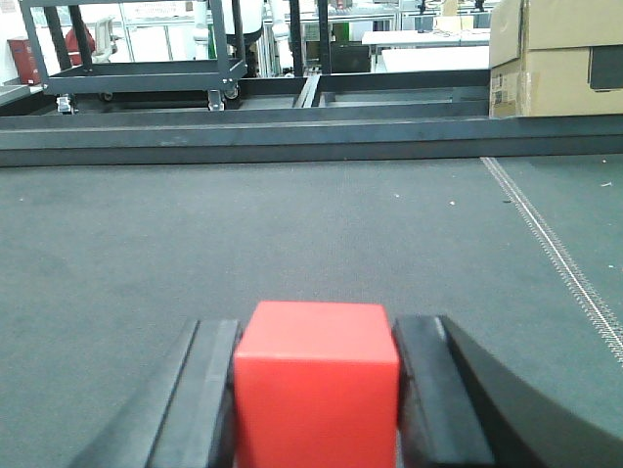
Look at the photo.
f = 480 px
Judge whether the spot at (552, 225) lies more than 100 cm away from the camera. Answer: No.
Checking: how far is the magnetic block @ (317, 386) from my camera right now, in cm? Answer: 9.4 cm.
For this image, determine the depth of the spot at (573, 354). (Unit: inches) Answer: 19.9 in.
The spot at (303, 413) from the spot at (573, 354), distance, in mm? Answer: 500 mm.
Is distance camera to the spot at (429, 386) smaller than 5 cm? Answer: No.
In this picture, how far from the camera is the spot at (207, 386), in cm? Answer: 8.6 cm.
